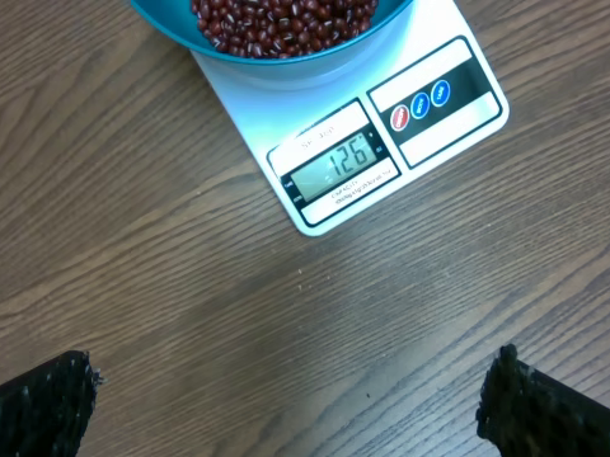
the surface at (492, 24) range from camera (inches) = 10.7
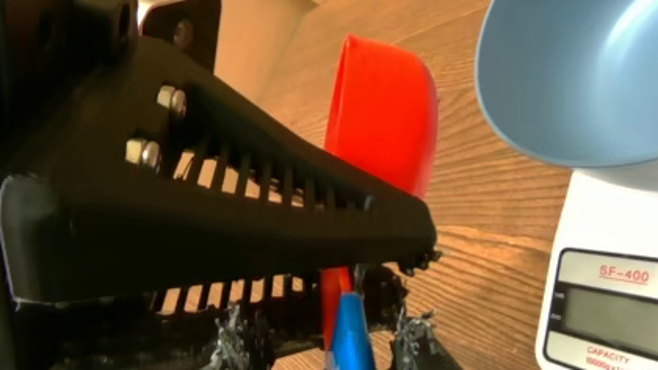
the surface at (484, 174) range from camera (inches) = 14.1
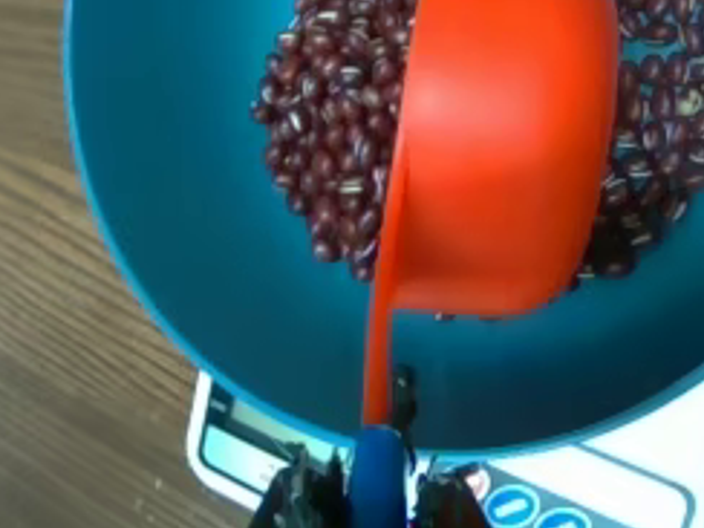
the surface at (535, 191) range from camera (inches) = 5.6
